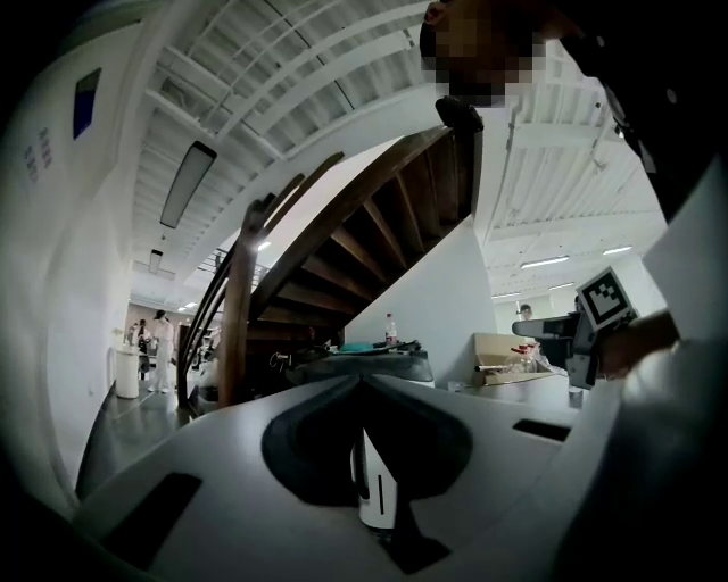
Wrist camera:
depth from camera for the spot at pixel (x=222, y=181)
125.4 cm.

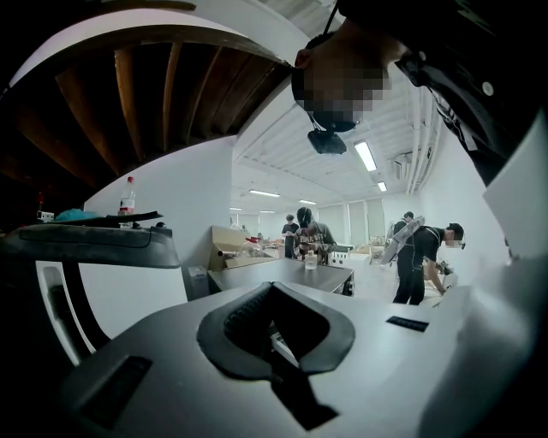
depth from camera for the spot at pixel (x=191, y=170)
135.7 cm.

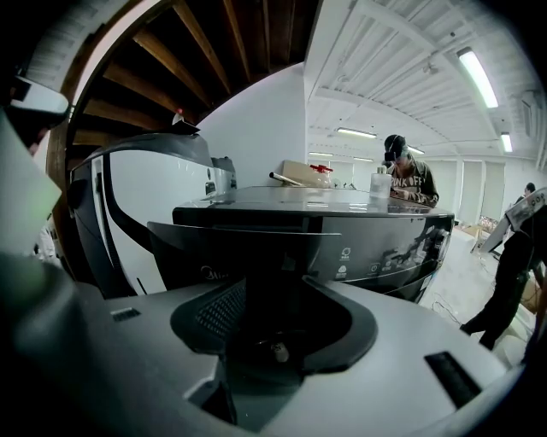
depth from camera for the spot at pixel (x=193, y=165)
39.1 cm.

